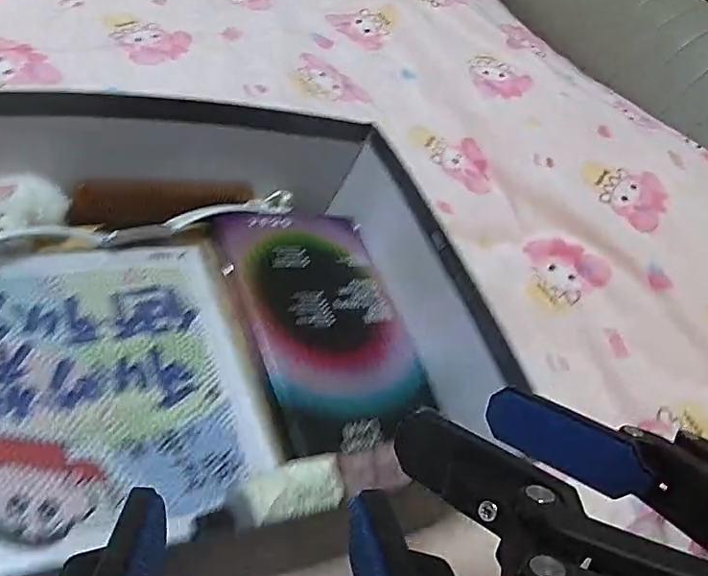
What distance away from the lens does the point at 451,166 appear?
1.935ft

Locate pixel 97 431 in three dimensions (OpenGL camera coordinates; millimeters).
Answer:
(-113, -63, -238)

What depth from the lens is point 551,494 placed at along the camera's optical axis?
0.379ft

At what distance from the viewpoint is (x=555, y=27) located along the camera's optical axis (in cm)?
93.4

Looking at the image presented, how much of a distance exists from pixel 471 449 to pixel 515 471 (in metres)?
0.014

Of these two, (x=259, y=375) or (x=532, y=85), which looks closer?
(x=259, y=375)

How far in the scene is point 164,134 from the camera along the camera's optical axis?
31.9 cm

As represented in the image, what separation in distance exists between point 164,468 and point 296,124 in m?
0.222

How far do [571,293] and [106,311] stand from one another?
16.19 inches

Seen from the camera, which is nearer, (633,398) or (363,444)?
(363,444)

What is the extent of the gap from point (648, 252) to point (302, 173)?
362mm

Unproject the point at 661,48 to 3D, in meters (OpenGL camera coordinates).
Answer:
(0.513, 0.395, -0.813)

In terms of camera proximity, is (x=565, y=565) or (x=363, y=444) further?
(x=363, y=444)

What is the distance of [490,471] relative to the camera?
0.437ft

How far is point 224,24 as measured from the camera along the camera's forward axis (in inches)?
23.24

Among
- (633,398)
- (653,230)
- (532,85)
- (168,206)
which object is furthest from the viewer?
(532,85)

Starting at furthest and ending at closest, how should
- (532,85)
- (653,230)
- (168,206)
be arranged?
(532,85) > (653,230) > (168,206)

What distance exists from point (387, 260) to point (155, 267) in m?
0.151

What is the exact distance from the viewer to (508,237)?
1.858ft

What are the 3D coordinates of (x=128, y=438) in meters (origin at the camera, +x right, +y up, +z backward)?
(-0.100, -0.067, -0.244)

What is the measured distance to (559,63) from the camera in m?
0.760

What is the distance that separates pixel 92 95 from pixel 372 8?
55.4 centimetres

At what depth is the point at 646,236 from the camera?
55.0 cm
